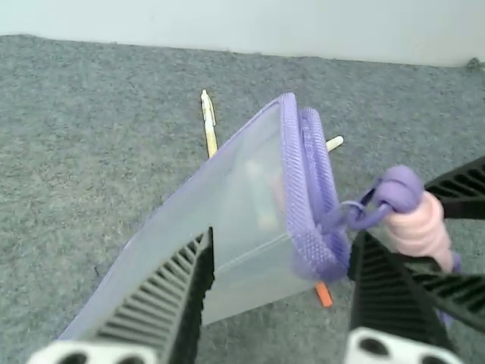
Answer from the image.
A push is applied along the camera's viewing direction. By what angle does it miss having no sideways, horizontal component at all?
38 deg
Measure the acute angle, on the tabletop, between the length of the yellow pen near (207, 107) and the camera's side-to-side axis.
81 deg
